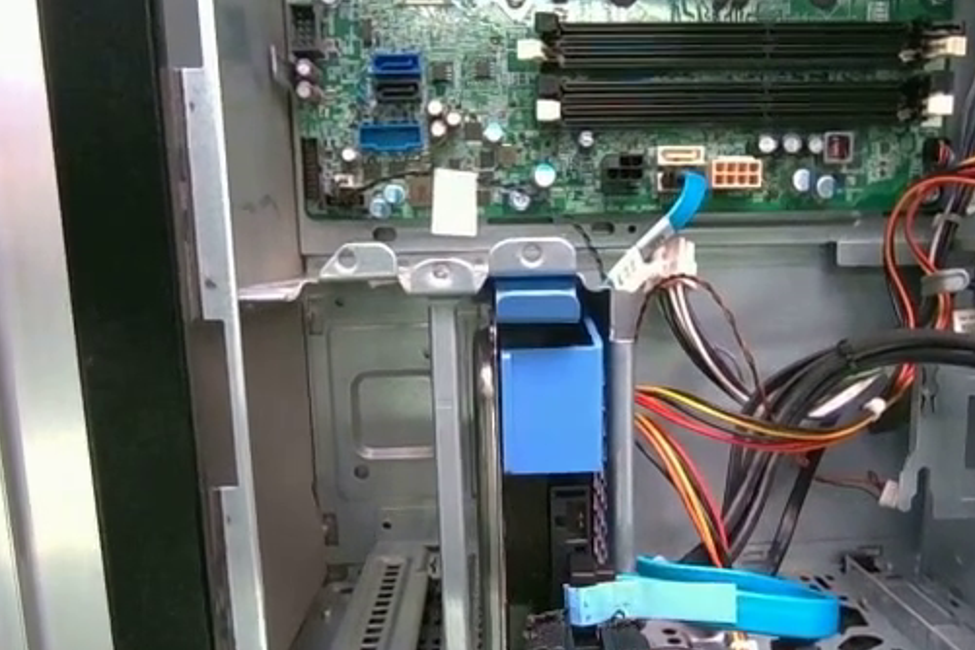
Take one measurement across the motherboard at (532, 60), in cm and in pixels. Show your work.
True span ≈ 24.0 cm
Edges: (290, 60), (948, 60)
Span in pixels = 948 − 290 = 658 px
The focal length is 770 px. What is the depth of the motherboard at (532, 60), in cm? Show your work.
Distance from the camera = focal length × true span / span in pixels = 770 × 24.0 / 658 = 28.1 cm
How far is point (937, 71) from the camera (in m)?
0.276
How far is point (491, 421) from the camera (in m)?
0.164
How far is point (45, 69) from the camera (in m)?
0.129
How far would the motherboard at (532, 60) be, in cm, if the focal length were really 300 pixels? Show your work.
Distance from the camera = focal length × true span / span in pixels = 300 × 24.0 / 658 = 10.9 cm
